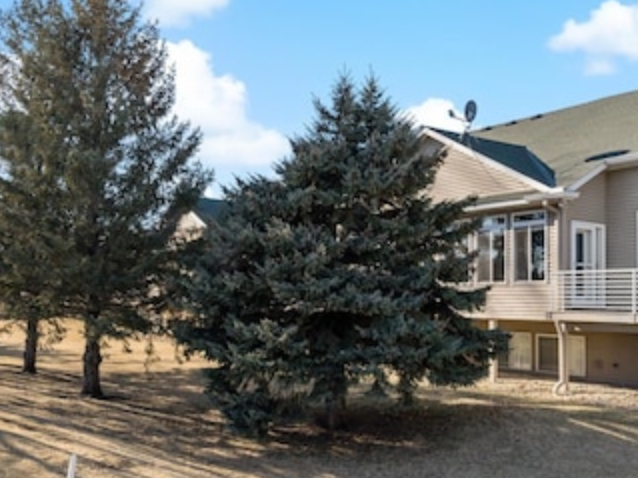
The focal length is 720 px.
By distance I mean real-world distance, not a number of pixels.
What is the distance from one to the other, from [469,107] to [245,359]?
516 inches

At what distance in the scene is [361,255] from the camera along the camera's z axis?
11725 millimetres

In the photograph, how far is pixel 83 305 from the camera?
14762 mm

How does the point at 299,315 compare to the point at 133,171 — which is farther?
the point at 133,171

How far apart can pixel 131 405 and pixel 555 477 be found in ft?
29.2

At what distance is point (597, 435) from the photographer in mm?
12291

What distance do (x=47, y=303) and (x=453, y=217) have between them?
8227 millimetres

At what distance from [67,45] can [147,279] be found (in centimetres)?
544

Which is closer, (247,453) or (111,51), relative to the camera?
(247,453)

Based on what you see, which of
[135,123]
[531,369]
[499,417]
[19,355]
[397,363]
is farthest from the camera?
[19,355]

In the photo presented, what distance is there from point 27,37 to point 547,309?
14.5 meters

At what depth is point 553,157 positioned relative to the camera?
67.5 ft

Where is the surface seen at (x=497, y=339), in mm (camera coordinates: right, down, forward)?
(3132, 1774, 12583)

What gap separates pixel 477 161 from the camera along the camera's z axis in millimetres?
19451

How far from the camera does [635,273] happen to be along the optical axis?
1565cm

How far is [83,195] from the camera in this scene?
14.5 metres

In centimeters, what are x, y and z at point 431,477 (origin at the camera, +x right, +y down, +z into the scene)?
(165, 350, 1027)

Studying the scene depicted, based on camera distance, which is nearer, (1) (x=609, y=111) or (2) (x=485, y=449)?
(2) (x=485, y=449)

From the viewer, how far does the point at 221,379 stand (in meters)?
11.9

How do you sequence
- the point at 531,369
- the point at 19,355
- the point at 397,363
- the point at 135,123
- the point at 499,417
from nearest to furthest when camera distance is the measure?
the point at 397,363
the point at 499,417
the point at 135,123
the point at 531,369
the point at 19,355

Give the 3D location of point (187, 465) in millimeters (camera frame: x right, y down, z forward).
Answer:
(-1910, 3270, 10051)

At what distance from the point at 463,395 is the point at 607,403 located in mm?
3021

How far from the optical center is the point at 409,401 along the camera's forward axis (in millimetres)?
11809
